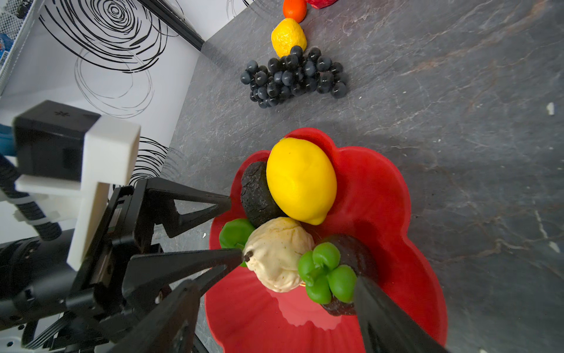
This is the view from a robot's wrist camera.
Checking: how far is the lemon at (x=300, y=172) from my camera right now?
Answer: 18.3 cm
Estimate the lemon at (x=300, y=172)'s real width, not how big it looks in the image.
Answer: 7.4 cm
